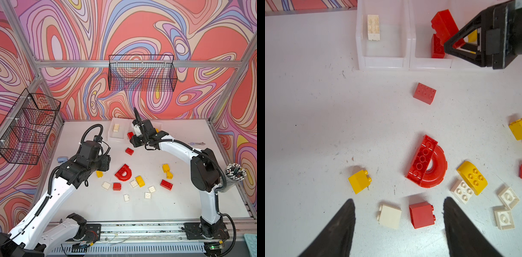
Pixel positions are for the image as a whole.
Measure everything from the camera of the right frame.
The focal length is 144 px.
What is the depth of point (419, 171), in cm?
30.4
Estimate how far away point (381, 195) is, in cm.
29.6
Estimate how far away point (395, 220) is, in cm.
27.2
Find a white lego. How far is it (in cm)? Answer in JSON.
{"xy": [390, 216], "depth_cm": 27.3}
